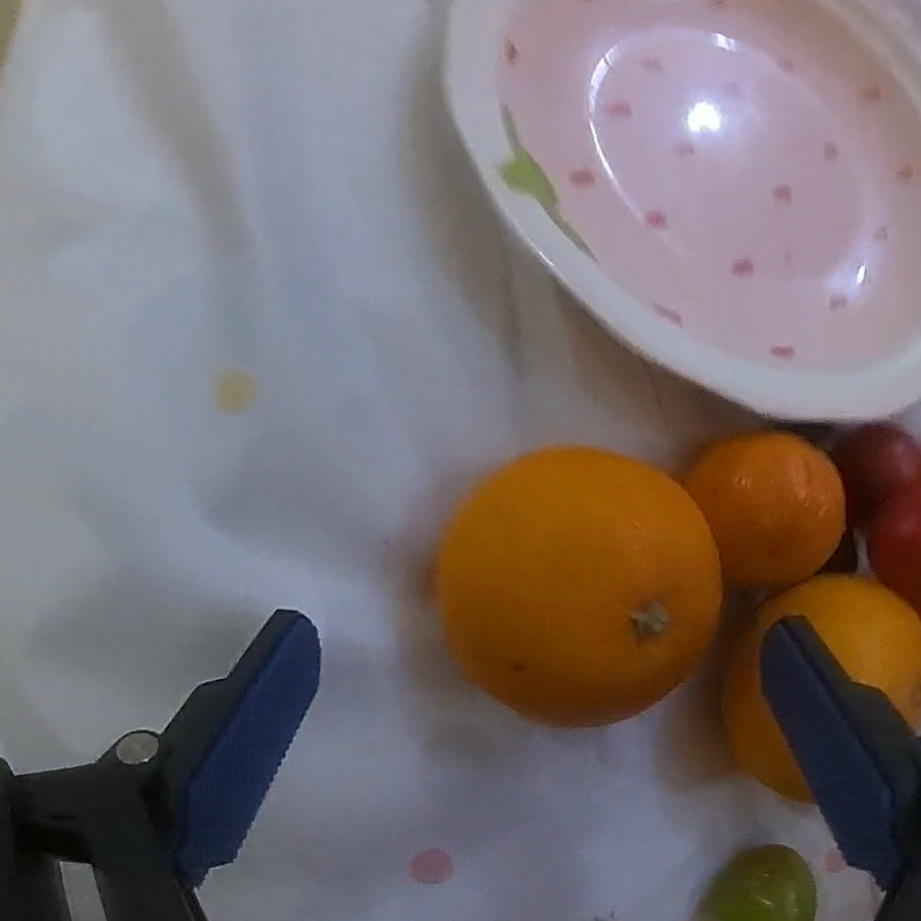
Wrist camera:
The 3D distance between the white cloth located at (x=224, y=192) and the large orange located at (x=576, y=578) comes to 12 cm.
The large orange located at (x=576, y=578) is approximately 6 cm in width.
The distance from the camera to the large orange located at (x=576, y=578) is 11 cm.
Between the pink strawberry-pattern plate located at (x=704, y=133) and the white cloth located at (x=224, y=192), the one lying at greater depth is the pink strawberry-pattern plate.
